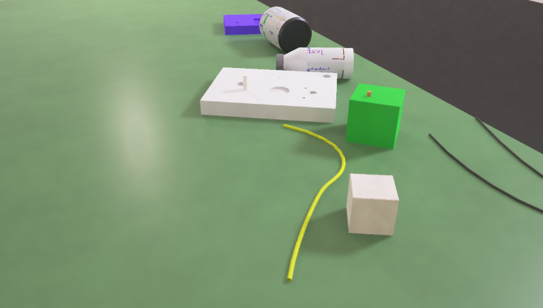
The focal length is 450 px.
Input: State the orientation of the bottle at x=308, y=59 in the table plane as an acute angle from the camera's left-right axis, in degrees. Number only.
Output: 2
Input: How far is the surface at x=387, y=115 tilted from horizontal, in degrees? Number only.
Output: 90
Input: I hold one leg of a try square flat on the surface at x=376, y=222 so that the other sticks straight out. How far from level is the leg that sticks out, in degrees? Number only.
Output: 0
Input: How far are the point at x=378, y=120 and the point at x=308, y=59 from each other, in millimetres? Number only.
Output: 240
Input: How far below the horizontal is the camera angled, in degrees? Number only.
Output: 30
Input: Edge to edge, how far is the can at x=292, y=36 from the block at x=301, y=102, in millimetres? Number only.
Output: 142
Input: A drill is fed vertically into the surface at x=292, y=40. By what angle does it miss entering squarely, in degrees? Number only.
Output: 90
